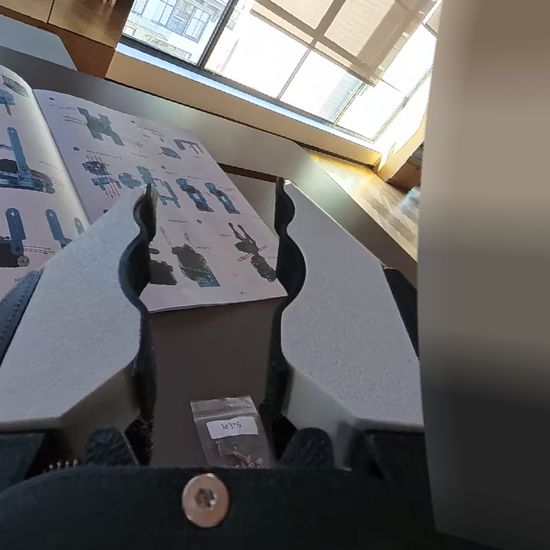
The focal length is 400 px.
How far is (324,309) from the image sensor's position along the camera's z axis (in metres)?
0.086

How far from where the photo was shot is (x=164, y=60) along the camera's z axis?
3463 mm

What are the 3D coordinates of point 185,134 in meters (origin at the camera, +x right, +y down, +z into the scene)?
(-0.122, -0.187, 0.496)

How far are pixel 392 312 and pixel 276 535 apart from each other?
0.048 meters

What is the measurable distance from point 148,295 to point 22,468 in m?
0.210

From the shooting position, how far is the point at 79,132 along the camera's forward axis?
0.346 meters

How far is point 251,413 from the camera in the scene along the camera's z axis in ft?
0.816

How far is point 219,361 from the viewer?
265mm

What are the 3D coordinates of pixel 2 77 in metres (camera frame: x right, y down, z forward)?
(-0.249, -0.179, 0.310)

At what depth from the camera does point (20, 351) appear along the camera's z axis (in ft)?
0.231

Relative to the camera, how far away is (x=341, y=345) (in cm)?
7.9

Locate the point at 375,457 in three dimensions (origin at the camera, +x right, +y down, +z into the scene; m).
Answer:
(0.014, 0.026, 0.066)

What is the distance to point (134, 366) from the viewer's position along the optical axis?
71mm

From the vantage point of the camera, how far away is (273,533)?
5.2cm
